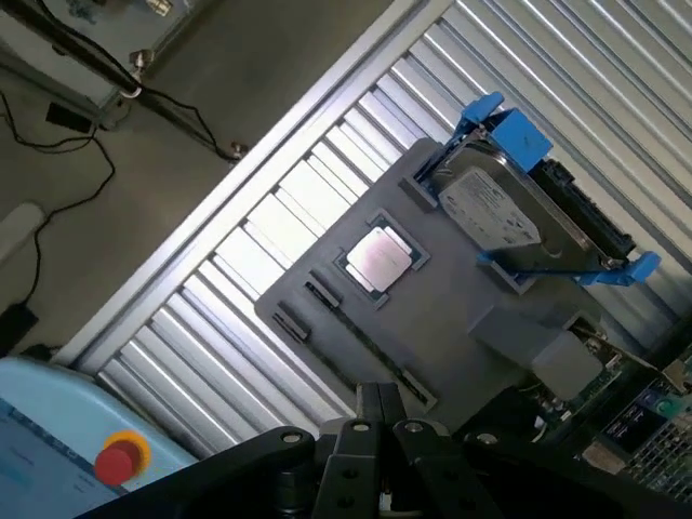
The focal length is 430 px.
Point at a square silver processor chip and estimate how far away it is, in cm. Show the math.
Pixel: (381, 256)
Endpoints: (357, 281), (400, 238)
Apparent size = √((400 - 357)² + (281 - 238)²) = 61 px
Real size ≈ 4.9 cm
Depth = focal length · real size / apparent size = 430 · 4.9 / 61 = 34.5 cm
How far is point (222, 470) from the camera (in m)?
0.086
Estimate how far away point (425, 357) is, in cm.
35.5
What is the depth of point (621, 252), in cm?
20.5
